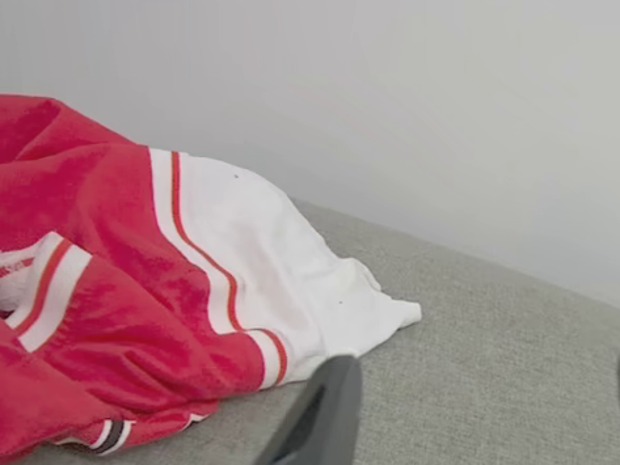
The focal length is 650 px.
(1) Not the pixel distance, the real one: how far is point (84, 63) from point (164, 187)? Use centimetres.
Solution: 33
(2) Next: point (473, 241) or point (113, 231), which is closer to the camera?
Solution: point (113, 231)
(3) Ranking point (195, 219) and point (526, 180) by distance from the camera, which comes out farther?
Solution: point (526, 180)
